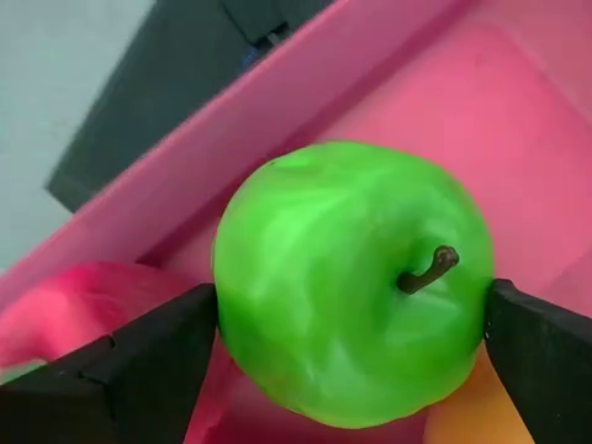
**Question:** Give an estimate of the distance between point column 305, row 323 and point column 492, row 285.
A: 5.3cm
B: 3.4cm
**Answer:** A

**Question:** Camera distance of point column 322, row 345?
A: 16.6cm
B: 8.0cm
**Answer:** B

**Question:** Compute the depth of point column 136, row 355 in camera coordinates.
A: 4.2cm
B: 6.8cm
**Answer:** B

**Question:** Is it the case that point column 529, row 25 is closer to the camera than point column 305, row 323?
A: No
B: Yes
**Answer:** A

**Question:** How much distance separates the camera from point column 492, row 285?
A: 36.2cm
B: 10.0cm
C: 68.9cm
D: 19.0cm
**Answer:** B

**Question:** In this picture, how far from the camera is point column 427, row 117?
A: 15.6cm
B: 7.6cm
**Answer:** A

